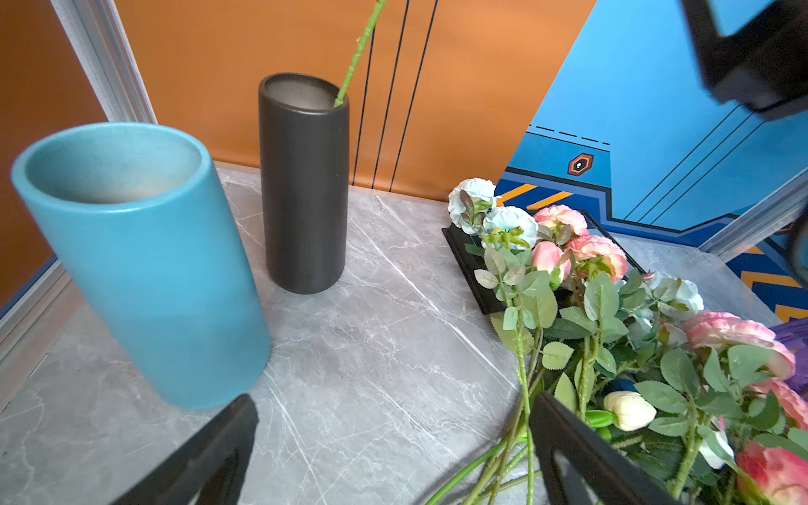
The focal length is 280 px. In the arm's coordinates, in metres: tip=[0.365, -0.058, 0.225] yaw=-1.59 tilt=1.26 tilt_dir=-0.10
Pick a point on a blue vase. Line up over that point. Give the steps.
Blue vase: pixel (119, 186)
Going straight down, the gripper lands at: (336, 491)
Offset right in the picture: about -0.154 m
Offset up in the picture: about 0.102 m
Picture right, in the arm's axes = (cos(yaw), sin(yaw)) = (cos(-1.59), sin(-1.59)) = (-0.019, -1.000)
Picture up, in the arm's axes = (-sin(yaw), cos(yaw)) = (1.000, -0.019)
Move = offset right * picture right + offset up * picture up = -0.154 * (-0.019, -1.000) + 0.102 * (1.000, -0.019) = (0.105, 0.152) m
Target = tip + move = (0.365, -0.058) + (0.105, 0.152) = (0.470, 0.094) m
Distance to move = sqrt(0.105^2 + 0.152^2) = 0.185 m
Lined up before moving (within 0.02 m)? 0.185 >= 0.02, so no
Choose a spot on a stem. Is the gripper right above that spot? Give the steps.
Stem: pixel (341, 99)
Going straight down, the gripper lands at: (336, 491)
Offset right in the picture: about -0.047 m
Offset up in the picture: about 0.202 m
Picture right, in the arm's axes = (cos(yaw), sin(yaw)) = (cos(-1.59), sin(-1.59)) = (-0.019, -1.000)
Picture up, in the arm's axes = (-sin(yaw), cos(yaw)) = (1.000, -0.019)
Move = offset right * picture right + offset up * picture up = -0.047 * (-0.019, -1.000) + 0.202 * (1.000, -0.019) = (0.203, 0.043) m
Target = tip + move = (0.365, -0.058) + (0.203, 0.043) = (0.568, -0.015) m
Distance to move = sqrt(0.203^2 + 0.043^2) = 0.208 m
Lined up (within 0.02 m)? 0.208 >= 0.02, so no
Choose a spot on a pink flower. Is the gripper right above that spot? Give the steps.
Pink flower: pixel (590, 246)
Going straight down, the gripper lands at: (336, 491)
Offset right in the picture: about 0.304 m
Offset up in the picture: about 0.246 m
Picture right, in the arm's axes = (cos(yaw), sin(yaw)) = (cos(-1.59), sin(-1.59)) = (-0.019, -1.000)
Picture up, in the arm's axes = (-sin(yaw), cos(yaw)) = (1.000, -0.019)
Move = offset right * picture right + offset up * picture up = 0.304 * (-0.019, -1.000) + 0.246 * (1.000, -0.019) = (0.240, -0.309) m
Target = tip + move = (0.365, -0.058) + (0.240, -0.309) = (0.605, -0.367) m
Distance to move = sqrt(0.240^2 + (-0.309)^2) = 0.391 m
Lined up (within 0.02 m)? 0.391 >= 0.02, so no
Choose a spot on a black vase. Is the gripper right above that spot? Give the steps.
Black vase: pixel (301, 125)
Going straight down, the gripper lands at: (336, 491)
Offset right in the picture: about -0.072 m
Offset up in the picture: about 0.179 m
Picture right, in the arm's axes = (cos(yaw), sin(yaw)) = (cos(-1.59), sin(-1.59)) = (-0.019, -1.000)
Picture up, in the arm's axes = (-sin(yaw), cos(yaw)) = (1.000, -0.019)
Move = offset right * picture right + offset up * picture up = -0.072 * (-0.019, -1.000) + 0.179 * (1.000, -0.019) = (0.180, 0.069) m
Target = tip + move = (0.365, -0.058) + (0.180, 0.069) = (0.545, 0.011) m
Distance to move = sqrt(0.180^2 + 0.069^2) = 0.193 m
Lined up (within 0.02 m)? 0.193 >= 0.02, so no
